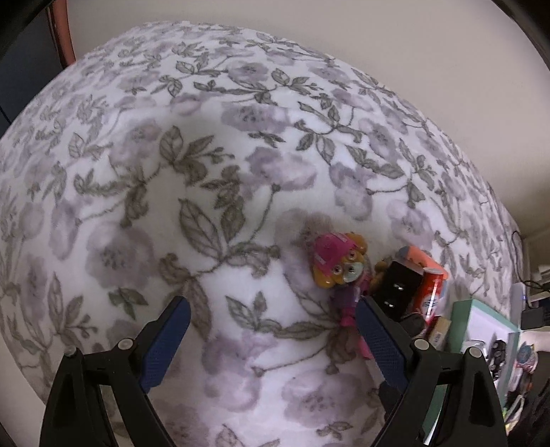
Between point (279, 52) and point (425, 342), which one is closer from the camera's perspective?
point (425, 342)

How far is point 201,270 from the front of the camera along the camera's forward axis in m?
0.152

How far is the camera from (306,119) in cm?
22.9

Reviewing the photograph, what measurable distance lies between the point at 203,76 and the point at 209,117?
97 mm

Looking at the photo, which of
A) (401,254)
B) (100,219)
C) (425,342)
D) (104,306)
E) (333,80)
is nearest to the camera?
(425,342)

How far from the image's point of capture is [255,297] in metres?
0.152

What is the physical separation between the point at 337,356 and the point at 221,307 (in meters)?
0.100

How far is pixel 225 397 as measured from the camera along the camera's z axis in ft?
0.391

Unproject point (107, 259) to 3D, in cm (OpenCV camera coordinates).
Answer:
(-13.6, 2.7, 13.8)

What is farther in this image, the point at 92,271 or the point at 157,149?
the point at 157,149

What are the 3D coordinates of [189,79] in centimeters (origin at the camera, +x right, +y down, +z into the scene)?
(-11.4, -19.8, 23.2)

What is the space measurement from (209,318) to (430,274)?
0.592 feet

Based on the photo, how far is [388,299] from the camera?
5.00 inches

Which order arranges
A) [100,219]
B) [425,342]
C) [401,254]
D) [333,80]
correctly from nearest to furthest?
[425,342] < [100,219] < [401,254] < [333,80]

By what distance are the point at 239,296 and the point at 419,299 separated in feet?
0.496

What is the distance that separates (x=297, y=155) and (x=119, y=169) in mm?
176

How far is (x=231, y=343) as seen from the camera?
136mm

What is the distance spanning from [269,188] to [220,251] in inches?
2.69

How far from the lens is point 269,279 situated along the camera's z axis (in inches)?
6.25

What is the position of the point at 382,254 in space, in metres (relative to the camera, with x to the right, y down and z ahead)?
(0.101, 0.028, 0.186)

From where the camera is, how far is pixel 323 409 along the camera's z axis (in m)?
0.126

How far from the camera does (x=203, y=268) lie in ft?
0.501

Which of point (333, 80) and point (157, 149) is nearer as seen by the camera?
point (157, 149)
